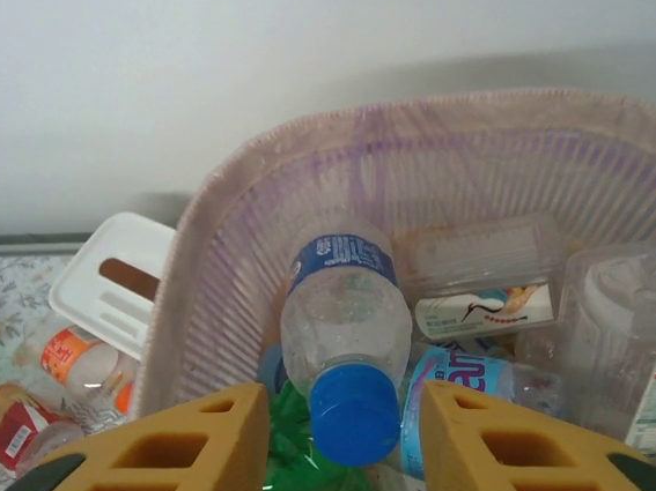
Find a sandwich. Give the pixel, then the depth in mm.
I'd need a view that shows the sandwich, and this one doesn't.

Which is closer to where the photo was taken from, the spot at pixel x=139, y=262 or the spot at pixel x=164, y=79? Answer in a sentence.
Looking at the spot at pixel x=139, y=262 and the spot at pixel x=164, y=79, the camera sits closer to the spot at pixel x=164, y=79.

Where in the image can you see a blue-capped bottle?
x=346, y=333

